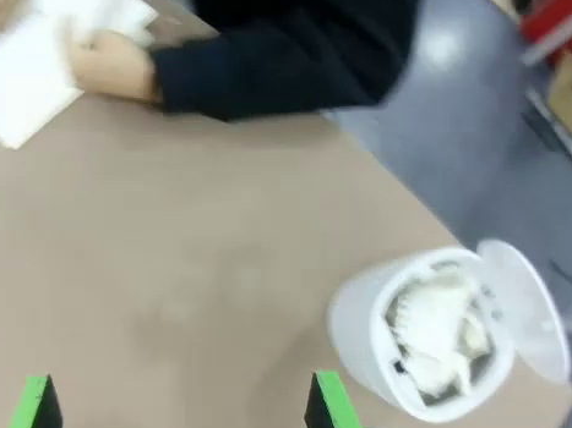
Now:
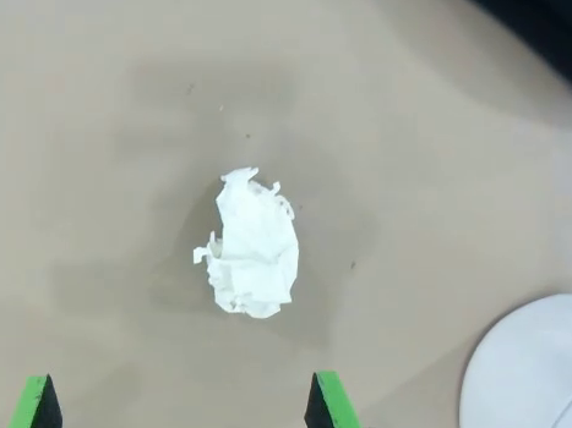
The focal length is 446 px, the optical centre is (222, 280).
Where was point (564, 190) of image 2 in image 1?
[355, 204]
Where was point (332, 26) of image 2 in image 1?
[189, 167]
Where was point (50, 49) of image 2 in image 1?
[63, 208]
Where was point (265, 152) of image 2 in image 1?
[170, 236]
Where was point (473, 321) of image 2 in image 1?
[318, 296]
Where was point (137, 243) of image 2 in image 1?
[120, 293]
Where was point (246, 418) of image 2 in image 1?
[198, 383]
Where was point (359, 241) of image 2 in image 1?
[229, 267]
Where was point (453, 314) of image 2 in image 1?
[302, 295]
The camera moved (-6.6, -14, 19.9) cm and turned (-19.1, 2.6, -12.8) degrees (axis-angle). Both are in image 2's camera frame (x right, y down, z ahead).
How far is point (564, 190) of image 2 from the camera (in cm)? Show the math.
Match in image 1: (355, 204)
Lens distortion: too large to triangulate
Depth by eye: about 22.4 cm
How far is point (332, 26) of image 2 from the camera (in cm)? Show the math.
Match in image 1: (189, 167)
Lens distortion: too large to triangulate
Depth by eye: about 19.4 cm
